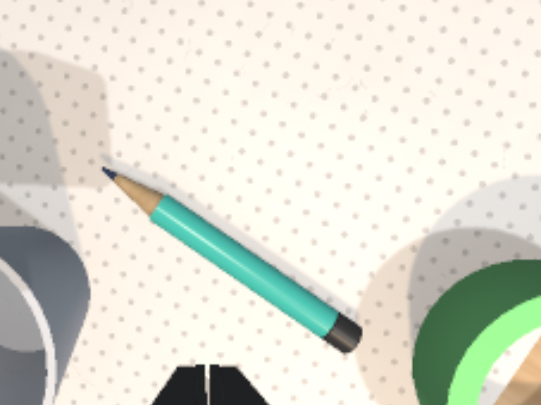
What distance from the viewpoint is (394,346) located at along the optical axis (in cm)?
28.4

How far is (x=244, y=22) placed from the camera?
26.4 cm

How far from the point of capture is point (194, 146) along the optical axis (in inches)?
10.62

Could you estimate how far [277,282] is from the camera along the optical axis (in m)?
0.265

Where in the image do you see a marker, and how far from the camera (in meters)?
(244, 265), 0.263 meters
